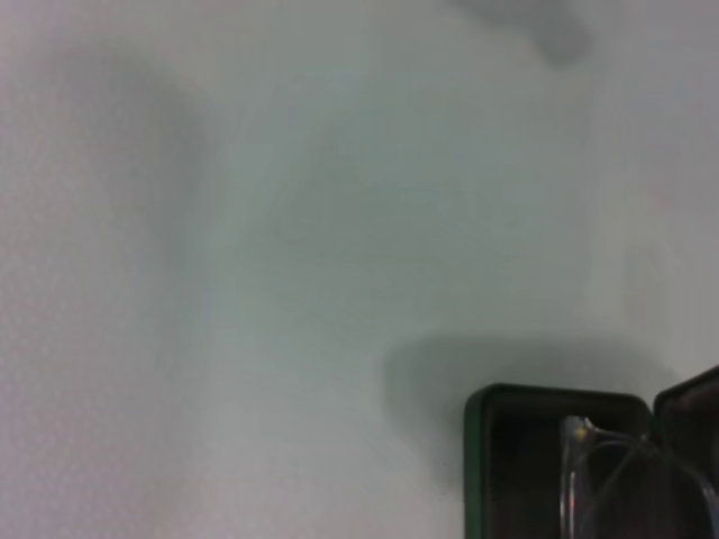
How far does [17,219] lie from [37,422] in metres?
0.07

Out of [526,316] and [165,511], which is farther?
[526,316]

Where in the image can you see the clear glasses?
(613, 477)

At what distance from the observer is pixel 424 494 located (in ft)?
0.80

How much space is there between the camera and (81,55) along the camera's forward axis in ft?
0.86

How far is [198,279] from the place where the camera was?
9.71 inches

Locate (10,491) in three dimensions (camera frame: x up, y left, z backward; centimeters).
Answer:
(-6.8, 11.1, -21.3)

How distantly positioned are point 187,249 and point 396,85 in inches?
4.53

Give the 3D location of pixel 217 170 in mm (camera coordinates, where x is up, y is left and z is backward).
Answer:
(39, 57, -262)

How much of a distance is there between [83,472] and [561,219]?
0.21m

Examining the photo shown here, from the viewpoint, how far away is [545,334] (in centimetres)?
27.4

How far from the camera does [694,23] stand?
348 mm

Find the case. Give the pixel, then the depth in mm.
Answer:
[494,449], 240 mm

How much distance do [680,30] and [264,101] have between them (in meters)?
0.22

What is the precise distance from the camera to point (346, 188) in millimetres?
273

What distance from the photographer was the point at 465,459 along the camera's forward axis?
0.25m

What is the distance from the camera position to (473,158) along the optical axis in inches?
11.49

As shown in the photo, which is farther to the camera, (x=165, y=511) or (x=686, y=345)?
(x=686, y=345)
